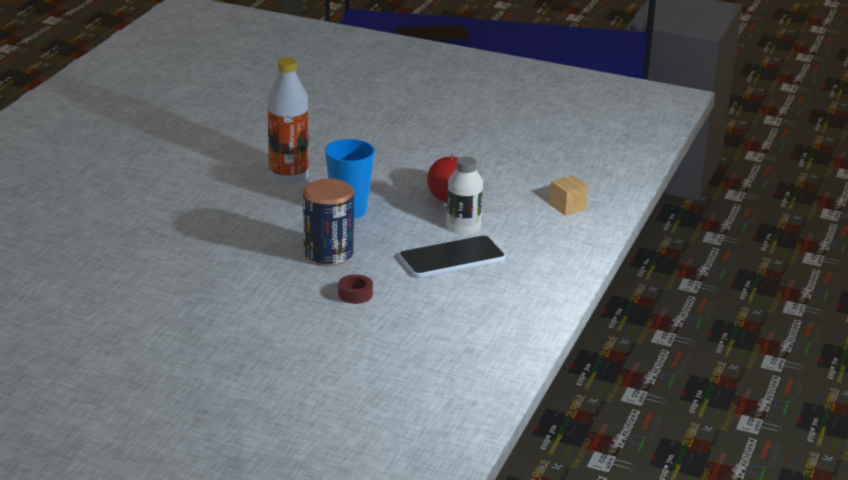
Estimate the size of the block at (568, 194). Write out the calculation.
Actual span ≈ 6.2 cm
Endpoints: (566, 215), (570, 176)
Span in the image = √((570 - 566)² + (215 - 176)²) = 39 px
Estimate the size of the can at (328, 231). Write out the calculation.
Actual span ≈ 12.6 cm
Endpoints: (328, 179), (328, 265)
Span in the image = 265 - 179 = 86 px
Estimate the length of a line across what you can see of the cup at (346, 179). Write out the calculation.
Actual span ≈ 6.4 cm
Endpoints: (328, 179), (370, 179)
Span in the image = 370 - 328 = 42 px
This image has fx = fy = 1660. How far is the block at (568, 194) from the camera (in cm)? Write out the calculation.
Depth = focal length · actual span / span in the image = 1660 · 6.2 / 39 = 263.9 cm
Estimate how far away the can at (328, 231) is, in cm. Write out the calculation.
Depth = focal length · actual span / span in the image = 1660 · 12.6 / 86 = 243.2 cm
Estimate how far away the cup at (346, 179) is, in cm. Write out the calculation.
Depth = focal length · actual span / span in the image = 1660 · 6.4 / 42 = 253.0 cm
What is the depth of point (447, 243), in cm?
248.8
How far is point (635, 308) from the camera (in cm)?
358.3
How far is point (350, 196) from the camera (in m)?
2.400
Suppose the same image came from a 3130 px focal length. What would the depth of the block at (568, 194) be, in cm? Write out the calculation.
Depth = focal length · actual span / span in the image = 3130 · 6.2 / 39 = 497.6 cm
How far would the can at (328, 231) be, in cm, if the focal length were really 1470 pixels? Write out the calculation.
Depth = focal length · actual span / span in the image = 1470 · 12.6 / 86 = 215.4 cm
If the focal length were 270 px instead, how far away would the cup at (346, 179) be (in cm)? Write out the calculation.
Depth = focal length · actual span / span in the image = 270 · 6.4 / 42 = 41.1 cm
